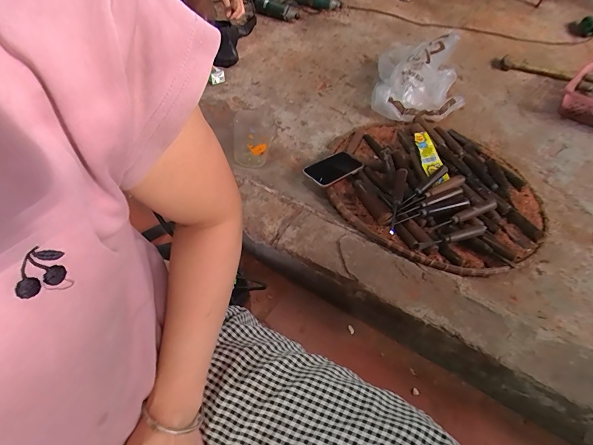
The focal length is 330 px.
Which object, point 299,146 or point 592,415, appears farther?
point 299,146

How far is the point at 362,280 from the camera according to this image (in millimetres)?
582

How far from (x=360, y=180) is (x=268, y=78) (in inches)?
20.35

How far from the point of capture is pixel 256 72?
3.508 ft

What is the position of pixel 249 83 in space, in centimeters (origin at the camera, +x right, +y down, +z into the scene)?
(-14.0, -41.8, 100.2)

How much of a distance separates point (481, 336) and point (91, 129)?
23.34 inches

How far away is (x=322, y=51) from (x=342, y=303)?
0.911m

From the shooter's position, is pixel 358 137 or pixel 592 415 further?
pixel 358 137

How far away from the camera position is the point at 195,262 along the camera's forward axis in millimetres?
330

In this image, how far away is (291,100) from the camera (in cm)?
96.6

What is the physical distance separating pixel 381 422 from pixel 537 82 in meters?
1.745

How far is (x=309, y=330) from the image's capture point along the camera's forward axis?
0.633m

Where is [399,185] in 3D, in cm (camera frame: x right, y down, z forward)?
(23.5, -8.3, 75.6)

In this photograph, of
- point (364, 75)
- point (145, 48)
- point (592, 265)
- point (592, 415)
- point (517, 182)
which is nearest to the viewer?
point (145, 48)

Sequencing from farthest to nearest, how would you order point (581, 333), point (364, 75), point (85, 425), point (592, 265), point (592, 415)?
point (364, 75), point (592, 265), point (581, 333), point (592, 415), point (85, 425)

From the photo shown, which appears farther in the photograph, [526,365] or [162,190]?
[526,365]

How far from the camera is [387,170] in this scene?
784 mm

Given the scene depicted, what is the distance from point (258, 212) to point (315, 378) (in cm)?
37.0

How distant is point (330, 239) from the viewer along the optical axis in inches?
24.99

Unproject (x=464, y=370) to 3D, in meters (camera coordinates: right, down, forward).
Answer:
(0.287, 0.253, 0.570)

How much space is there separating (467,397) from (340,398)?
35.2 cm

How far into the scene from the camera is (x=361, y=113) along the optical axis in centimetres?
97.3

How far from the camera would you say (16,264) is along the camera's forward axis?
0.137m
